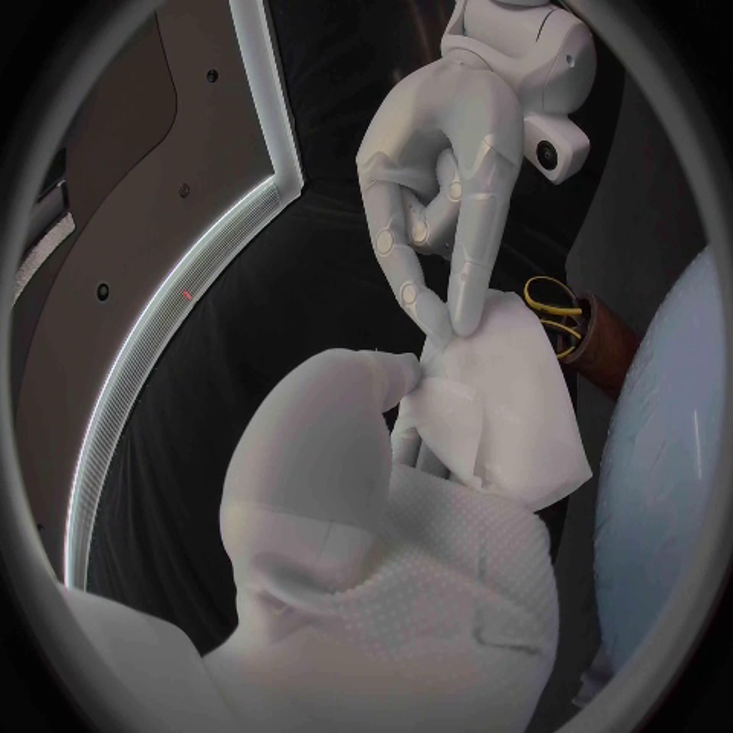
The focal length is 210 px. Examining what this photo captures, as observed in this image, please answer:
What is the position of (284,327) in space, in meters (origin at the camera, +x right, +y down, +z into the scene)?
(-0.345, -0.131, 0.814)

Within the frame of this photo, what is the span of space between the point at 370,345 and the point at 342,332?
120 millimetres

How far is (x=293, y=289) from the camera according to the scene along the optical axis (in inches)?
35.34

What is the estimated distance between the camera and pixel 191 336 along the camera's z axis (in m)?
0.901

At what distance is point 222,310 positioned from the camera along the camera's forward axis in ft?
3.058

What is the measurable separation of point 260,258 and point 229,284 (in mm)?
217

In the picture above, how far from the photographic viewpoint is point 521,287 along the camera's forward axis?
0.713 metres

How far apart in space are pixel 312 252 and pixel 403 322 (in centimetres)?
59.6

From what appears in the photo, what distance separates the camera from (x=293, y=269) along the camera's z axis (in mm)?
956

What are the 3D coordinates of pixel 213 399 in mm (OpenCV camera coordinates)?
(-655, 110, 729)

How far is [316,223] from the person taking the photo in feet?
3.595

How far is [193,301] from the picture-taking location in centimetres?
99.4

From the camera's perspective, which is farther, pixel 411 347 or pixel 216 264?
pixel 216 264

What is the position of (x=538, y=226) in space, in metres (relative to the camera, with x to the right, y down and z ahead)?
(0.846, -0.558, 0.730)

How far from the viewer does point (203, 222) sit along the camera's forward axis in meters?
0.892

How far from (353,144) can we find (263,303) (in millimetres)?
925

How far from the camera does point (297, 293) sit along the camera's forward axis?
882mm

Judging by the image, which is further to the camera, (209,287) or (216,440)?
(209,287)

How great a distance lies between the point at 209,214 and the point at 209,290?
1.252 ft

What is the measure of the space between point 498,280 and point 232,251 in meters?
1.517

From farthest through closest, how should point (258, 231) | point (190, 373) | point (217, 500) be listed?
1. point (258, 231)
2. point (190, 373)
3. point (217, 500)

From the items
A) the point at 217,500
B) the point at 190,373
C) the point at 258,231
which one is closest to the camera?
the point at 217,500
